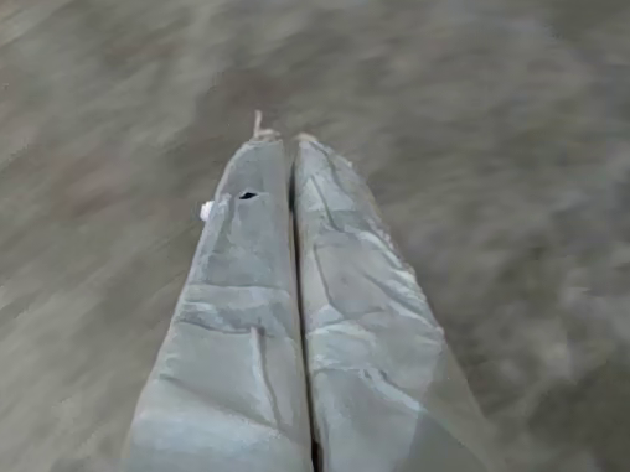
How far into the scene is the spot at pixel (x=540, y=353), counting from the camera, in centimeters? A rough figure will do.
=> Approximately 67 centimeters
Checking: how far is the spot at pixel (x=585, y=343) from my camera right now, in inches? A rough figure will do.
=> Approximately 26 inches
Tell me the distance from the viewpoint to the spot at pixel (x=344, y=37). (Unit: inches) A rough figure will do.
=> Approximately 27 inches
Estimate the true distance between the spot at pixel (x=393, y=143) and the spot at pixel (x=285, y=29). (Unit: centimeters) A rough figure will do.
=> Approximately 13 centimeters
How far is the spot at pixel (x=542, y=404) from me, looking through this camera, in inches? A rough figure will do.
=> Approximately 26 inches
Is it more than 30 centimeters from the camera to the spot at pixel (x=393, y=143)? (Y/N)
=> Y
